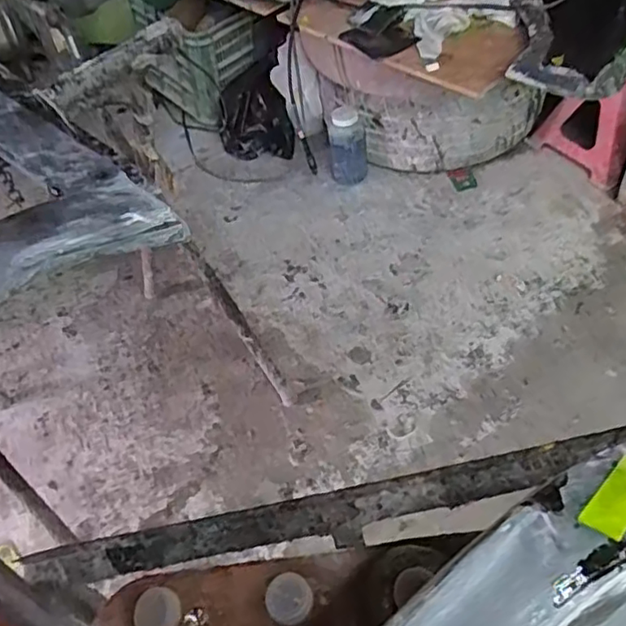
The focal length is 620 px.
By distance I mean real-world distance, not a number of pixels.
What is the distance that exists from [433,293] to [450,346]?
0.471 feet

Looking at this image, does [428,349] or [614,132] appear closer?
[428,349]

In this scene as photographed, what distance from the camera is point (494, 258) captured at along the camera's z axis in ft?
4.62

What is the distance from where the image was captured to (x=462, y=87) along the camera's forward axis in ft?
3.60

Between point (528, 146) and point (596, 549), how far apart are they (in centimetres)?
155.0

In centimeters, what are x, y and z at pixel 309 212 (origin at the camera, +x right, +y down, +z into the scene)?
(-0.9, -25.9, 160.0)

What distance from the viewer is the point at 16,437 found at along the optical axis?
4.282 feet

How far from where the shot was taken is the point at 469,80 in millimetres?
1097

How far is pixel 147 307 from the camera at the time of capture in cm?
147.4

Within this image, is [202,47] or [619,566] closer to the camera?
[619,566]

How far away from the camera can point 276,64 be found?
1.66 metres

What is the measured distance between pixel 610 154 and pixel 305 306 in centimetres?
84.0

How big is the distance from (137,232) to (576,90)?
85.1cm

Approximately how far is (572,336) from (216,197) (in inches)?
39.11

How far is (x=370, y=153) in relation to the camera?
5.246 feet

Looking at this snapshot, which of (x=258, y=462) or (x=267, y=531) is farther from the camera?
(x=258, y=462)

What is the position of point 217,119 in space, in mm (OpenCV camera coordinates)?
(-286, -580, 1853)

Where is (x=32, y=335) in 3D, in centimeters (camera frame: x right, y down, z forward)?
(-67.5, 5.4, 149.2)

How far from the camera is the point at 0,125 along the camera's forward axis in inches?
18.93

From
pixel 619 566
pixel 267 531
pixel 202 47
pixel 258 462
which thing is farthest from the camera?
pixel 202 47

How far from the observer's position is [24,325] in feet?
4.98

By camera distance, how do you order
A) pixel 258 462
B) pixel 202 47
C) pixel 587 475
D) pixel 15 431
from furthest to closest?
pixel 202 47 → pixel 15 431 → pixel 258 462 → pixel 587 475

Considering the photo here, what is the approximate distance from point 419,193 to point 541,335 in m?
0.52
